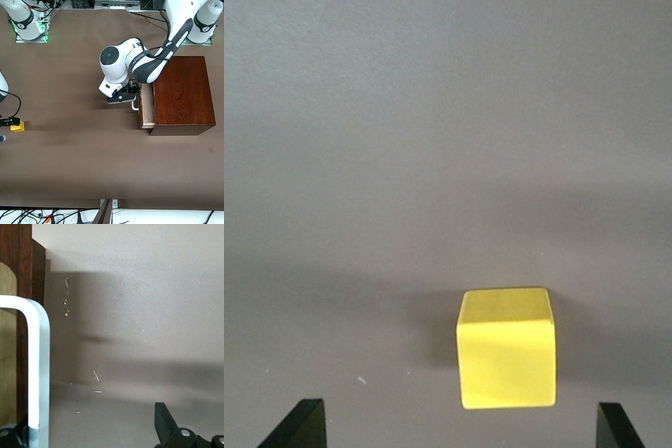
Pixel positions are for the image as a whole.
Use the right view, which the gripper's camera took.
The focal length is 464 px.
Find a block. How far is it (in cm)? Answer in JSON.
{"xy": [507, 349], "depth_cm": 23.4}
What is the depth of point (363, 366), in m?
0.294
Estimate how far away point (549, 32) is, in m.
0.241
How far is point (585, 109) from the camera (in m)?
0.251
